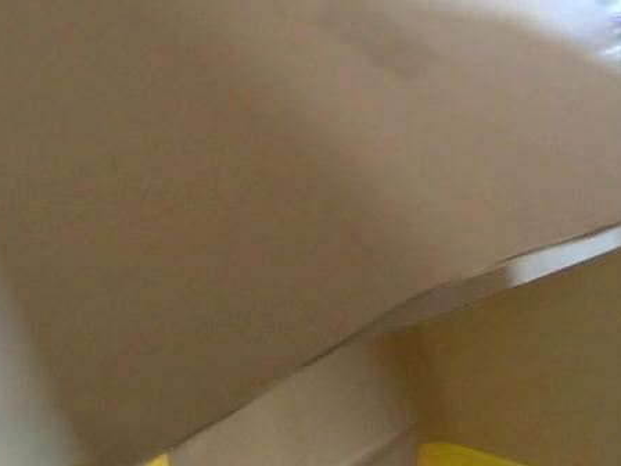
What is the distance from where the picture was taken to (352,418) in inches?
8.60

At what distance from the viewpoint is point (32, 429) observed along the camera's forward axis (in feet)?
0.443

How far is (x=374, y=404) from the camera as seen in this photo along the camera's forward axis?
228 millimetres

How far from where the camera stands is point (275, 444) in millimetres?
189

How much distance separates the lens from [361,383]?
0.225 metres

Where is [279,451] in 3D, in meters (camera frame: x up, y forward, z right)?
(-0.078, 0.190, -0.011)

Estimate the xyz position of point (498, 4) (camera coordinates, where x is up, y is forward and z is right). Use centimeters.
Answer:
(16.6, 41.2, 13.7)

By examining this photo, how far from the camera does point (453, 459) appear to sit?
0.080 meters

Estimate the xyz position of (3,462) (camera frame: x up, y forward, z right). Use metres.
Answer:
(-0.057, 0.129, -0.077)

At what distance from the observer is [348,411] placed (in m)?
0.217

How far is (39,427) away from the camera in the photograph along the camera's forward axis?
0.136 m

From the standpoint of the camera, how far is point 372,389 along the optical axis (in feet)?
0.750
